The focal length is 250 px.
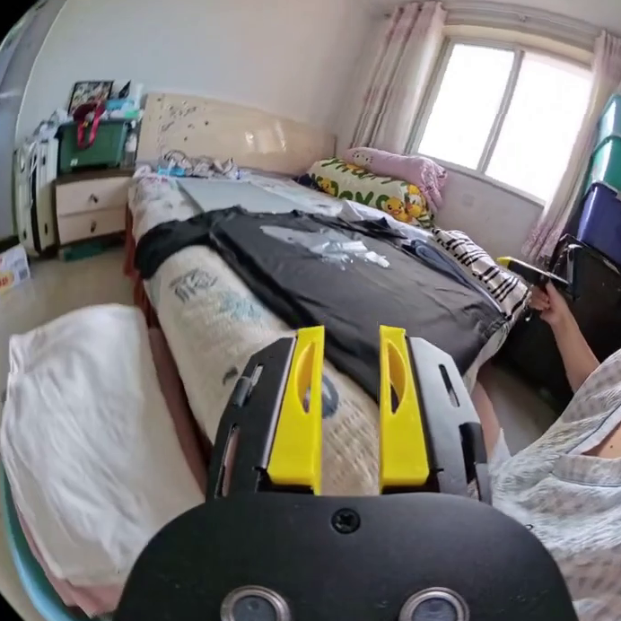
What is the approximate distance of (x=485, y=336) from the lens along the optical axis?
1.499ft

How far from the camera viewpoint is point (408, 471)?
5.5 cm

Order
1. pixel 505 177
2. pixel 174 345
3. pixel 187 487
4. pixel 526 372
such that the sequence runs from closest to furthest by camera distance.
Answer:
pixel 187 487, pixel 174 345, pixel 526 372, pixel 505 177

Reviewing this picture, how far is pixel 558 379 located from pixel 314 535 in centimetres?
186.3

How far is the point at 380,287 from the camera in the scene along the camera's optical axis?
47.6 cm

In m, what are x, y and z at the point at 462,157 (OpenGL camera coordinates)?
(1.523, 1.653, -2.048)

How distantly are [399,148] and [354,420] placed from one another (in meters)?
2.917

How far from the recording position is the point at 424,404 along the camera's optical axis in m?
0.073

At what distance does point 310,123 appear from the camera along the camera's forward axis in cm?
259.6

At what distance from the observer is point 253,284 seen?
15.44 inches

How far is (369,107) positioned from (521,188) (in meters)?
1.909

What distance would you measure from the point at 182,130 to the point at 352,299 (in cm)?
252.0

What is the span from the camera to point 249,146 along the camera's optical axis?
2330 millimetres

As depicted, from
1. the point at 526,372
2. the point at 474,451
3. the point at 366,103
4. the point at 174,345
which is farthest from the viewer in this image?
the point at 366,103

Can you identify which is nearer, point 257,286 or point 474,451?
point 474,451

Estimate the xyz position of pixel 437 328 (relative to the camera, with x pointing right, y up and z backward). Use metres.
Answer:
(0.211, -0.029, -0.383)

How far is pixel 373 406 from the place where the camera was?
0.754ft

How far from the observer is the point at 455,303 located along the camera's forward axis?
49.7 cm

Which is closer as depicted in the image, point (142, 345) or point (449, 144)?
point (142, 345)

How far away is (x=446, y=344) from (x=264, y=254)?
1.253 ft

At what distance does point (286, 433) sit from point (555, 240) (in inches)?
85.34

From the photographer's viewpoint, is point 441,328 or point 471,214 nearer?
point 441,328

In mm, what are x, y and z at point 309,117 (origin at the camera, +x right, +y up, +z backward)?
(-104, 2314, -2536)
